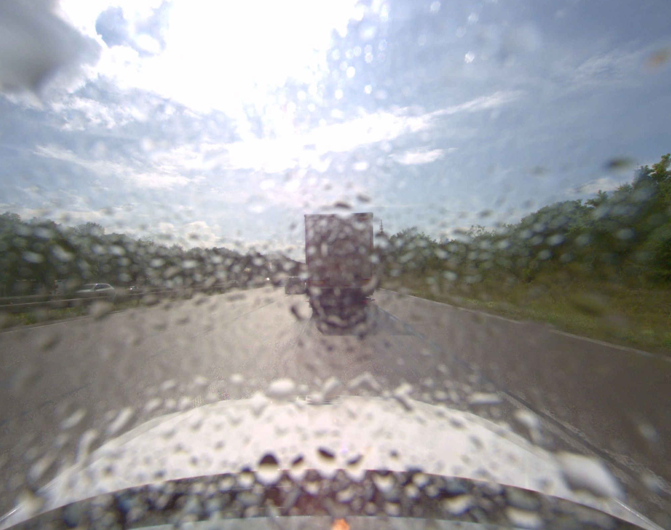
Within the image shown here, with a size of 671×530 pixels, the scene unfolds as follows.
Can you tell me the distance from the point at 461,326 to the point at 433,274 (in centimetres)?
3739

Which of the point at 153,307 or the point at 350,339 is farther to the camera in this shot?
the point at 153,307

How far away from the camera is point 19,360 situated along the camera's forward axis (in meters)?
5.52

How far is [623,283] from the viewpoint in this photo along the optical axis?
1614cm

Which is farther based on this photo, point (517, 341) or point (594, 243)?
point (594, 243)

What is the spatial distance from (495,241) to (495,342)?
25592mm

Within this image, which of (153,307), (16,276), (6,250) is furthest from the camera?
(16,276)

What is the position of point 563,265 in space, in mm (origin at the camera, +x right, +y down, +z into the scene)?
(14063, 42, 21488)

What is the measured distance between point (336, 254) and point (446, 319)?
14.3ft

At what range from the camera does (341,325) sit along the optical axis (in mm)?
9891

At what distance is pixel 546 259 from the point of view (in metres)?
23.3

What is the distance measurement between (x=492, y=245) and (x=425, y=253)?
19990 mm

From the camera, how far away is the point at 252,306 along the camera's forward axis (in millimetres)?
16429

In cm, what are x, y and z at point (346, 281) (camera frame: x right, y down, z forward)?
(35, 61, 1237)

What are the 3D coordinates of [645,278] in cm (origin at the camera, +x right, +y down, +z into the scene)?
(1319, 60, 1510)

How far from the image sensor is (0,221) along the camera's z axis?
198ft

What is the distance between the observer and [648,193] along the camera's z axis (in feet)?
60.9

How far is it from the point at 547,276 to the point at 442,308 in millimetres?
11369

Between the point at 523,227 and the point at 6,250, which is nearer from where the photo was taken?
the point at 523,227

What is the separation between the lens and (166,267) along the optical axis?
73866 mm

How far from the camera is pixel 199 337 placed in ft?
25.9

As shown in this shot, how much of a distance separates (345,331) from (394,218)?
16.0 feet

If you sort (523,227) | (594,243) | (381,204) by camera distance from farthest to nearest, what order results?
1. (523,227)
2. (594,243)
3. (381,204)
